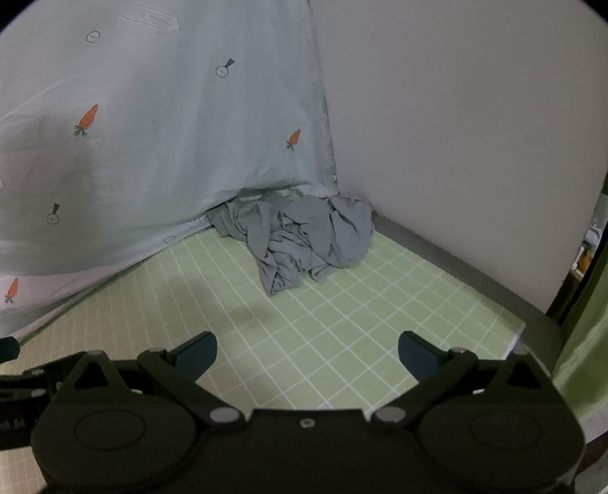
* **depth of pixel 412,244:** 23.0 in
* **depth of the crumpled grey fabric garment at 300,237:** 23.4 in
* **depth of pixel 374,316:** 17.8 in
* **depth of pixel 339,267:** 21.6 in
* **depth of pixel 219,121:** 22.1 in
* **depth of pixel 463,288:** 18.6 in
